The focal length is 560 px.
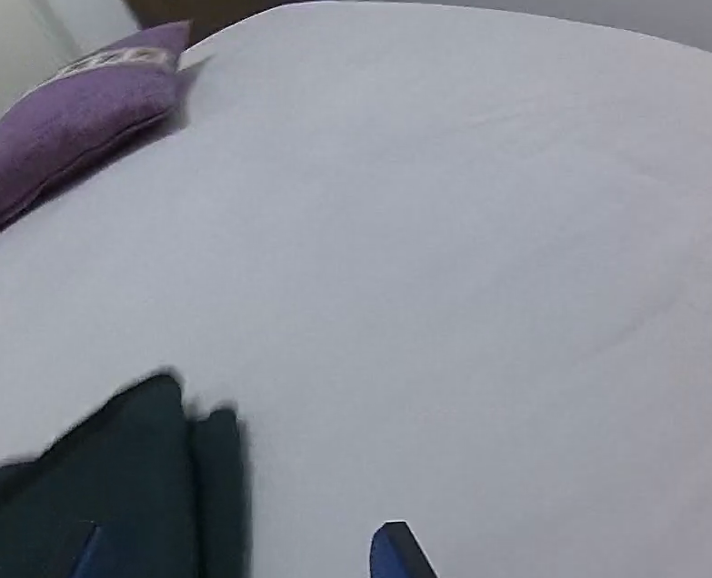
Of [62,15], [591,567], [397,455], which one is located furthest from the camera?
[62,15]

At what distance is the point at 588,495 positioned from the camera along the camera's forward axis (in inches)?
4.76

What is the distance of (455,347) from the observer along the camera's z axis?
17.4cm

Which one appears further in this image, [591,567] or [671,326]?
[671,326]

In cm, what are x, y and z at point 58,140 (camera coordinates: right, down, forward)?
(-28.3, -16.0, 48.9)

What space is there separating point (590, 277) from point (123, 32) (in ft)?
8.60

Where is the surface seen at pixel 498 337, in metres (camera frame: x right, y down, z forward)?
(0.045, 0.014, 0.171)

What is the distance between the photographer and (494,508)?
0.13 m

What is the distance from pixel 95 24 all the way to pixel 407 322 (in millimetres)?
2551

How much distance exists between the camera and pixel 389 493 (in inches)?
5.58

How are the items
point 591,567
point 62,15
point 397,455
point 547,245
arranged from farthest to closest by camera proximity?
point 62,15 > point 547,245 > point 397,455 > point 591,567

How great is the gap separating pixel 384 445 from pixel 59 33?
239.6 centimetres

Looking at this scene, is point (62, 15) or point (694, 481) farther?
point (62, 15)

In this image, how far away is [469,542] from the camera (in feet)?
0.40

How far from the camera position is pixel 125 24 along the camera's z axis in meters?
2.25

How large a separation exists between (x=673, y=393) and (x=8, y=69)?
235.7 centimetres

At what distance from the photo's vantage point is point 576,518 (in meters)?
0.12

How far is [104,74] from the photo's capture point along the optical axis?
531 mm

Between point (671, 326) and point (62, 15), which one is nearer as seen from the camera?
point (671, 326)

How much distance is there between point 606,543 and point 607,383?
0.05 metres

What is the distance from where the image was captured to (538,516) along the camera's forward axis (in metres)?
0.12

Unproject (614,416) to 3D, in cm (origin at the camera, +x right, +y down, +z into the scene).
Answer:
(7.0, 3.0, 13.5)

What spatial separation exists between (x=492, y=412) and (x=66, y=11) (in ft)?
8.46
